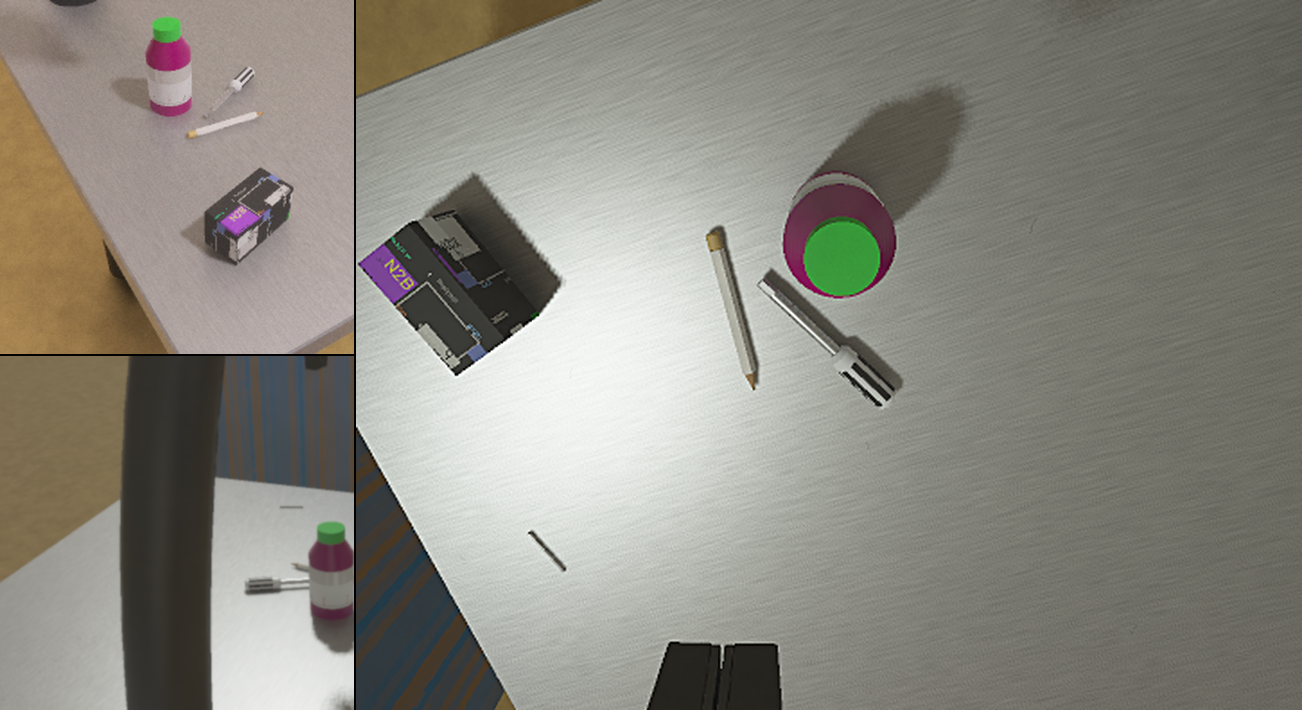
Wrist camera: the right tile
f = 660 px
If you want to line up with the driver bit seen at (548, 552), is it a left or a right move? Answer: Left, I think.
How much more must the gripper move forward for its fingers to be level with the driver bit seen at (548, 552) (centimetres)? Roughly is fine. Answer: About 27 centimetres.
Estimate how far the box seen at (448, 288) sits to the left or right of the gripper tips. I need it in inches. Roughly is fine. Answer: Approximately 6 inches left.
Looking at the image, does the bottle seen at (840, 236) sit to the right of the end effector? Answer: Yes
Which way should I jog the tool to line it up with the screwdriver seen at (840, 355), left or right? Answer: Looks like right.
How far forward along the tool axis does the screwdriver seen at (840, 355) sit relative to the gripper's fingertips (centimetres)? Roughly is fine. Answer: 25 centimetres more.
